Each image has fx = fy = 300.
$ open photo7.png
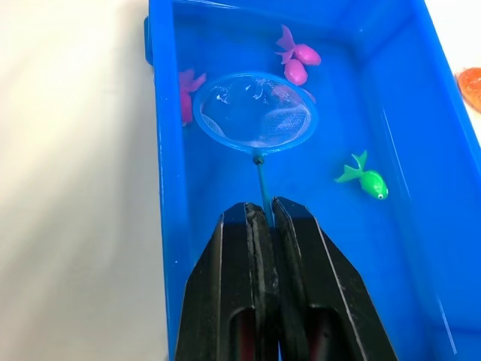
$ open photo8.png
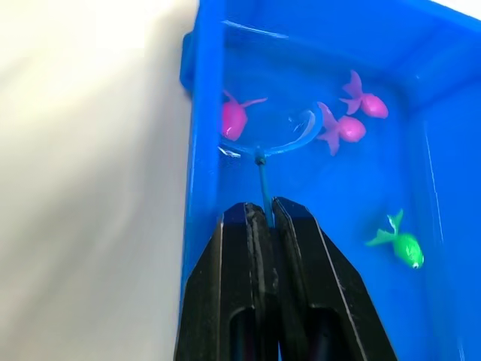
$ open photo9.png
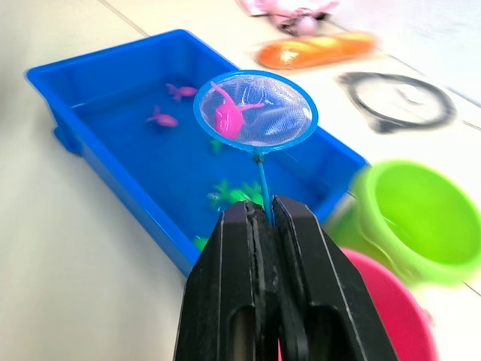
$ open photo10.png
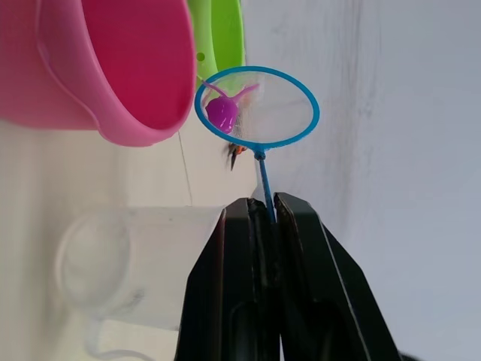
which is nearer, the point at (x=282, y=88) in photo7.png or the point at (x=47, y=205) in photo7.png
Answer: The point at (x=47, y=205) in photo7.png is closer.
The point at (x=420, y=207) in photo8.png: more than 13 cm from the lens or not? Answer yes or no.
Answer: Yes
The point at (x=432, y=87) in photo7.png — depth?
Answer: Depth: 20.7 cm.
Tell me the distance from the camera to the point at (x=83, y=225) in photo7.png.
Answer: The point at (x=83, y=225) in photo7.png sits about 16.4 cm away.
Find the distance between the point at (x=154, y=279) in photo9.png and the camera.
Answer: About 25.3 cm.
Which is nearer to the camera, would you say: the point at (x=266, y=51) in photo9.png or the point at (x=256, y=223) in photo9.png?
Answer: The point at (x=256, y=223) in photo9.png is the nearer one.
